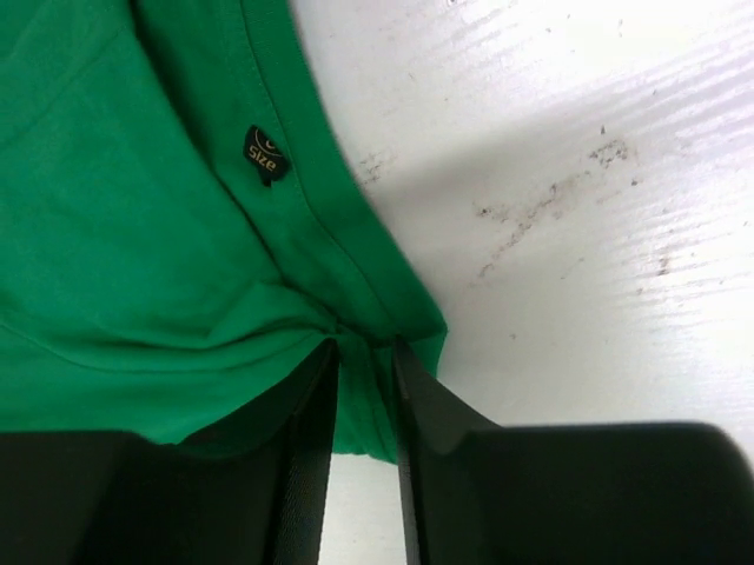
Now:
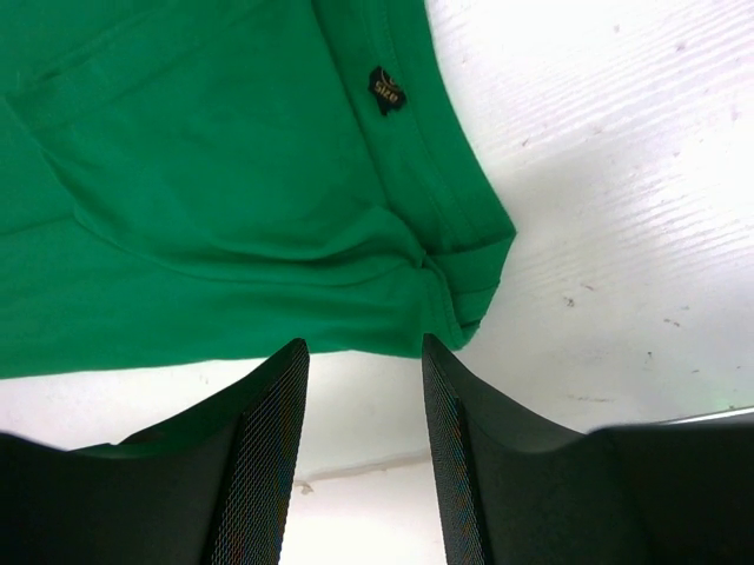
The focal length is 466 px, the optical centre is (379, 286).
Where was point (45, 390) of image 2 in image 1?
hidden
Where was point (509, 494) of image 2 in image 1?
on the gripper
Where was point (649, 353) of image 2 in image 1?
out of view
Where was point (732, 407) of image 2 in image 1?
out of view
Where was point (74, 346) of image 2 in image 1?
hidden
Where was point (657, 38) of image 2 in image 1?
out of view
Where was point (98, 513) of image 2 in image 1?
on the gripper
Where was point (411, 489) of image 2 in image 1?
out of view
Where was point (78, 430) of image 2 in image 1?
hidden
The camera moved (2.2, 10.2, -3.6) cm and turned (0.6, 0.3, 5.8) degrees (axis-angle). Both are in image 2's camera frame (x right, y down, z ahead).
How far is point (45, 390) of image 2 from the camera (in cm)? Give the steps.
Match in image 1: hidden, so can't triangulate
Depth by eye ≈ 36.1 cm
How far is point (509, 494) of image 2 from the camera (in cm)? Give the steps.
Match in image 1: it moves with the camera, so can't triangulate
Depth by eye ≈ 5.3 cm
